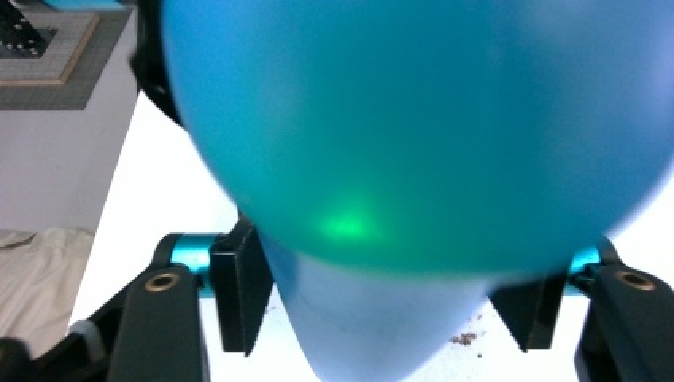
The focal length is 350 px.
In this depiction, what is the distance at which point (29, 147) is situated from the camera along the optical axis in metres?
0.987

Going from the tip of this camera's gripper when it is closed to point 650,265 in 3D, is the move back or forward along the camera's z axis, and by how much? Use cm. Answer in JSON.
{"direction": "forward", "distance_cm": 11.7}

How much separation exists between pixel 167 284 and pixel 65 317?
353 mm

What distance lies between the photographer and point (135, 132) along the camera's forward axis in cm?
29.2

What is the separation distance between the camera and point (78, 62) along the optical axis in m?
1.171

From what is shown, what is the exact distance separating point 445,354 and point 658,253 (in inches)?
6.58

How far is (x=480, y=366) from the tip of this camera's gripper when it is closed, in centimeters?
14.8

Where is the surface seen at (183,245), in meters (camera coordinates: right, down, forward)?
(-0.033, 0.012, 0.075)

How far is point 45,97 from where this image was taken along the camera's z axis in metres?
1.089

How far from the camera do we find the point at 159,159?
27.6cm

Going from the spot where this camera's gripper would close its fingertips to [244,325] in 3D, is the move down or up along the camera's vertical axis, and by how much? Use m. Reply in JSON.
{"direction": "down", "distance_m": 0.023}

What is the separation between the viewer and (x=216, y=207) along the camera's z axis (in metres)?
0.251

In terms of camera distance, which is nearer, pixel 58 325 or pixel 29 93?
pixel 58 325

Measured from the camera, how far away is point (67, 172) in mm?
937

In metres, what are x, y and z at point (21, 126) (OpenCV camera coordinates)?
(-0.943, -0.192, 1.028)

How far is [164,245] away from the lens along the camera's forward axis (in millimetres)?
75

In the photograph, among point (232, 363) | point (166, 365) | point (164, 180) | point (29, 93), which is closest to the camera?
point (166, 365)

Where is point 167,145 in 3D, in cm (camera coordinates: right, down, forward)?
(-13.9, -3.7, 28.4)

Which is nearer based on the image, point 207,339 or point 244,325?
point 244,325

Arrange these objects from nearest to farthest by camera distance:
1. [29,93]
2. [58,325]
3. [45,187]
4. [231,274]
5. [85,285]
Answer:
[231,274], [85,285], [58,325], [45,187], [29,93]

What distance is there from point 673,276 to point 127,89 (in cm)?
129.9

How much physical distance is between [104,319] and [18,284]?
373 mm

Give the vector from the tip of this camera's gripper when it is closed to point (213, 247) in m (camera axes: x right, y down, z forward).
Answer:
(-0.035, 0.005, -0.040)

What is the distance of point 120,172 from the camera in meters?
0.270

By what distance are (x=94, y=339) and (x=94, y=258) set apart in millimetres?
214

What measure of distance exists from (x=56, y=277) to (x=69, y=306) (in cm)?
3.1

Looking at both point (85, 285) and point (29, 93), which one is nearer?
point (85, 285)
